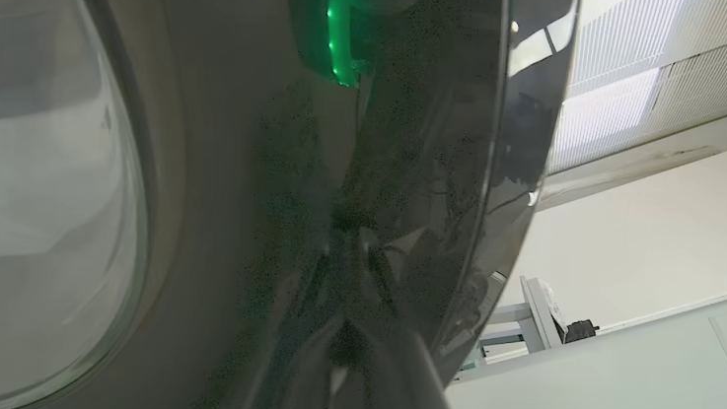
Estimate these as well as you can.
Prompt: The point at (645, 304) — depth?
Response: 211.4 centimeters

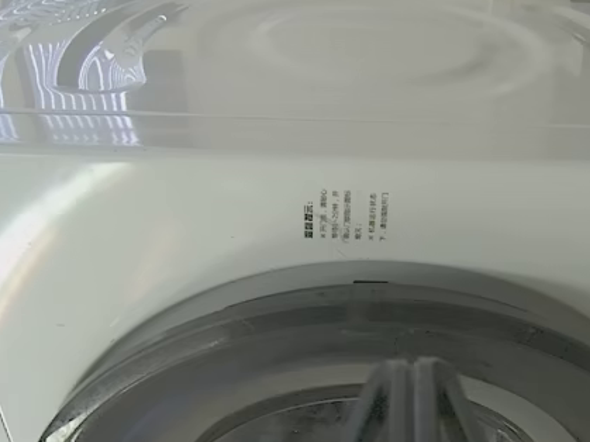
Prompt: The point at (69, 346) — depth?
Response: 41.1 centimeters

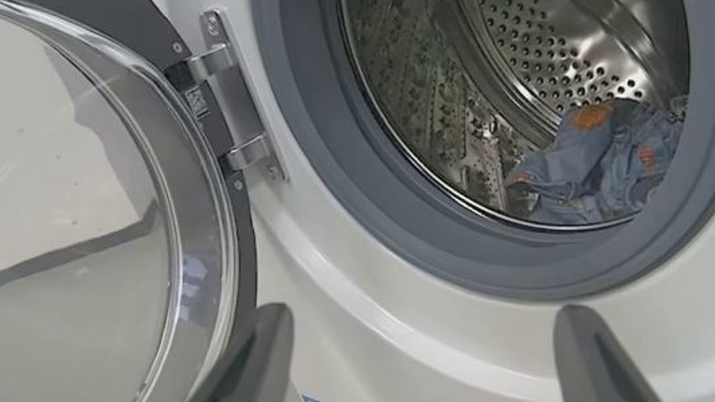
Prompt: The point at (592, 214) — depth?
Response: 49.2 centimeters

